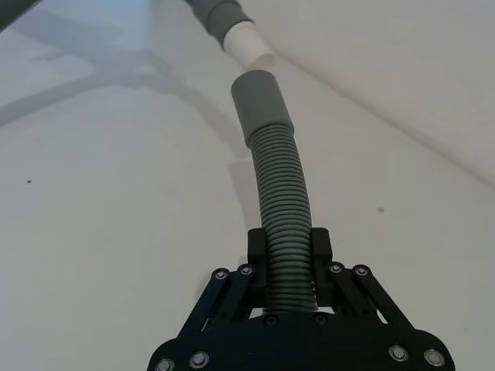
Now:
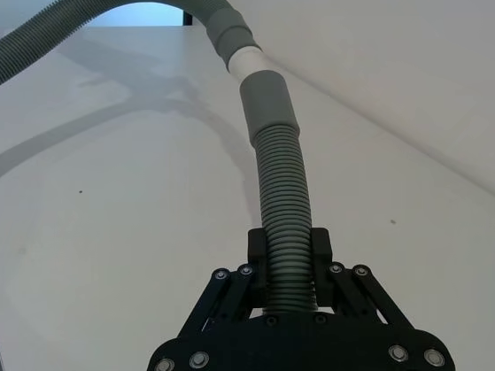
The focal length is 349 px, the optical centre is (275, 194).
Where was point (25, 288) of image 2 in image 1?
out of view
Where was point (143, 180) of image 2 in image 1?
[110, 168]
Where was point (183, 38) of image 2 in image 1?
[152, 8]
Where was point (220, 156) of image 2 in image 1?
[199, 139]
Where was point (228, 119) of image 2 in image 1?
[206, 97]
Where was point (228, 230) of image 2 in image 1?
[210, 223]
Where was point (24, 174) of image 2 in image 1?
out of view
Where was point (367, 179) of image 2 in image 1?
[357, 162]
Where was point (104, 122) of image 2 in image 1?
[63, 102]
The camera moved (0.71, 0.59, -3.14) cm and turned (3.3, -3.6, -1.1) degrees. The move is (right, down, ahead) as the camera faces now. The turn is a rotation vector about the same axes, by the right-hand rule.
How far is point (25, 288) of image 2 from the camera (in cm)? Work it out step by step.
In image 1: out of view, so can't triangulate
Depth ≈ 23.9 cm
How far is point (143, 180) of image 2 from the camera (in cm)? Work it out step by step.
In image 1: (110, 168)
Lens distortion: small
With the camera's turn undone = (110, 168) rotated by (-3.3, 3.6, 1.1) degrees = (137, 186)
Disparity in x = 137 − 143 = -6 px, too small to triangulate
Depth ≈ 33.9 cm
